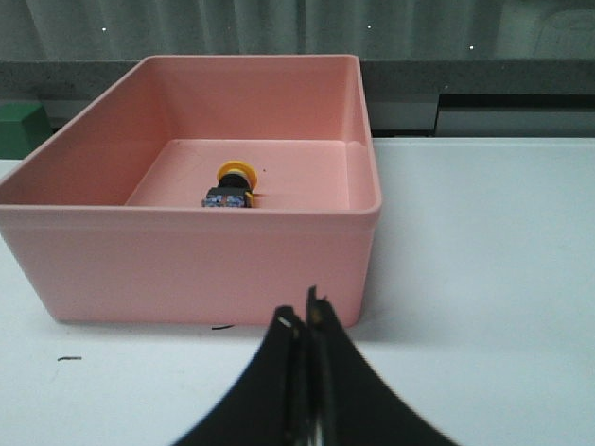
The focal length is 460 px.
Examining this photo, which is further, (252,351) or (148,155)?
(148,155)

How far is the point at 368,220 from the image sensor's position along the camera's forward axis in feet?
0.854

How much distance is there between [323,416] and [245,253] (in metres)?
0.208

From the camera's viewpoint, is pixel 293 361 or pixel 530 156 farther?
pixel 530 156

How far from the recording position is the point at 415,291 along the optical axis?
352mm

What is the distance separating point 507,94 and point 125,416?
51.4cm

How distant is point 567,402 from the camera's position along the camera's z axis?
0.274m

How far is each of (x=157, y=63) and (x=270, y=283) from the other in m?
0.346

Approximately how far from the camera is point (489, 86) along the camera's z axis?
1.729 ft

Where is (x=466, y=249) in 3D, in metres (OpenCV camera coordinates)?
(0.141, 0.022, 0.392)

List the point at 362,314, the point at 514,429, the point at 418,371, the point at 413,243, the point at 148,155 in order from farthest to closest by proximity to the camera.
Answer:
the point at 148,155
the point at 413,243
the point at 362,314
the point at 418,371
the point at 514,429

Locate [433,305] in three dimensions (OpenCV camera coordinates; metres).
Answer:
(0.098, 0.060, 0.340)

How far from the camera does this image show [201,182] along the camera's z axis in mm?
488

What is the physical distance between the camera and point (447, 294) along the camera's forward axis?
1.143 ft

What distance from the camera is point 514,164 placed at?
1.681 feet

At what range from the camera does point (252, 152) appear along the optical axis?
54.6 centimetres

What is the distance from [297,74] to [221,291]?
309 millimetres

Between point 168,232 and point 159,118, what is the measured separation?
0.312m

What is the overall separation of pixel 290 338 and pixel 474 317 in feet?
0.887

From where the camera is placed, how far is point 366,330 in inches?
12.64

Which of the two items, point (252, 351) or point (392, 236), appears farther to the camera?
point (392, 236)

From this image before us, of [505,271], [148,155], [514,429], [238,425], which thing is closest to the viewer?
[238,425]

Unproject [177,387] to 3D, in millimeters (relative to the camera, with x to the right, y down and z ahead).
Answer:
(-73, 100, 287)
